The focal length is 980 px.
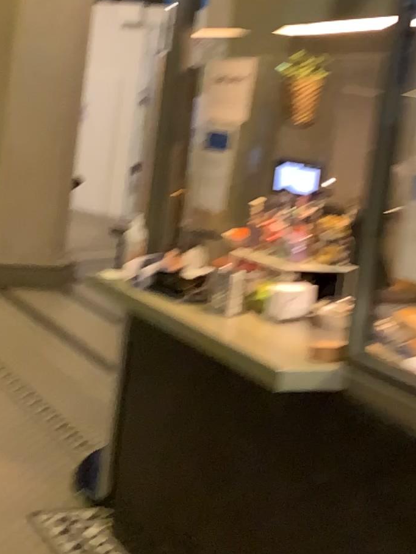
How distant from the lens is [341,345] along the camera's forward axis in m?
2.73

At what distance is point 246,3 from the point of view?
14.5ft

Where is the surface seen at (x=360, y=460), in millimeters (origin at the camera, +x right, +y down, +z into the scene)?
(372, 446, 2461)

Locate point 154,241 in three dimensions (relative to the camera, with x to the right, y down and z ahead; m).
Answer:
(-0.20, -0.14, 3.68)

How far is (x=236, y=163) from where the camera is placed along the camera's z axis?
4423mm

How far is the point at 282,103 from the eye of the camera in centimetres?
434

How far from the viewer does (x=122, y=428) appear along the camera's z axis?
365cm

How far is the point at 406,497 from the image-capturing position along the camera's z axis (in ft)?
7.60

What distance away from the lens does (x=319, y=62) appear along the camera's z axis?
4248 mm

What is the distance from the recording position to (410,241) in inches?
95.4

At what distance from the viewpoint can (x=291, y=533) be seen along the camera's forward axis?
2681 mm

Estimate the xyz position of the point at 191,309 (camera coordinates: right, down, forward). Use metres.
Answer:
(-0.05, 0.10, 3.03)
